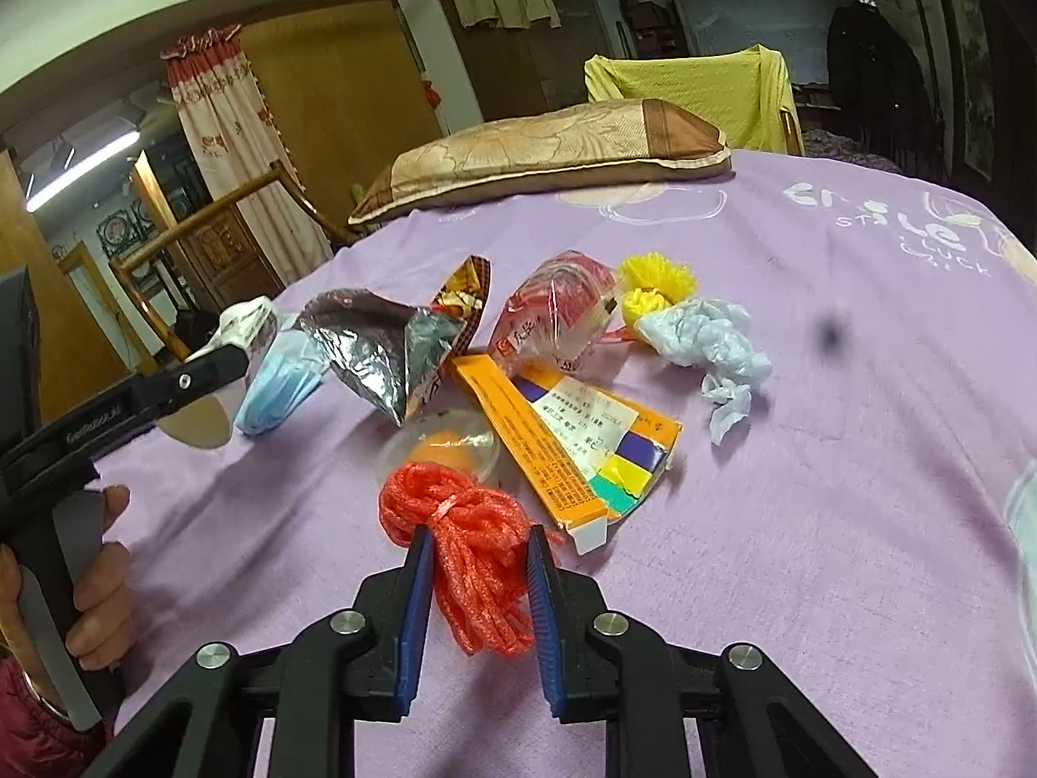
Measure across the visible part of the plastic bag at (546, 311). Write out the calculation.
Actual size ~ 4.6 cm
Edges: (516, 288), (590, 345)
Apparent size = sqrt((590 - 516)**2 + (345 - 288)**2) = 93 px
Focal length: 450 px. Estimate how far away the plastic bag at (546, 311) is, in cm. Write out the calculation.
Distance = focal length * actual size / apparent size = 450 * 4.6 / 93 = 22.3 cm
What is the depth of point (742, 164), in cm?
47.1
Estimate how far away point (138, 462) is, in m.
0.341
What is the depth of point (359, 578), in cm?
19.0
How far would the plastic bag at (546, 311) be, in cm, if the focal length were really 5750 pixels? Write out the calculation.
Distance = focal length * actual size / apparent size = 5750 * 4.6 / 93 = 284.4 cm
